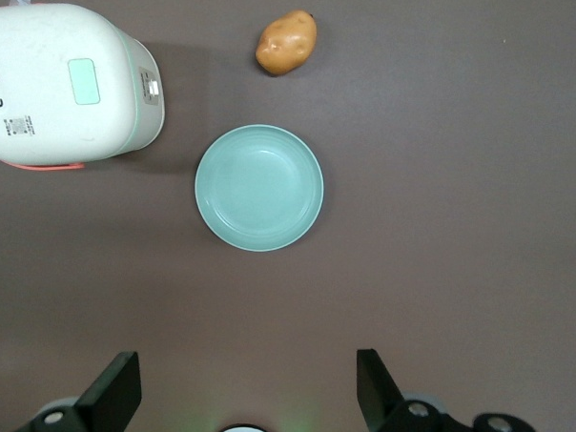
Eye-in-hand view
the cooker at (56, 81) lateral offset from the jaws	216 mm to the left
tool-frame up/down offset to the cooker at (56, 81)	166 mm up
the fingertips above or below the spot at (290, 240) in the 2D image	below
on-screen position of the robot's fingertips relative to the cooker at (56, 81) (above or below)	below
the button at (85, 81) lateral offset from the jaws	187 mm to the left
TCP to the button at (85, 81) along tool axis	242 mm
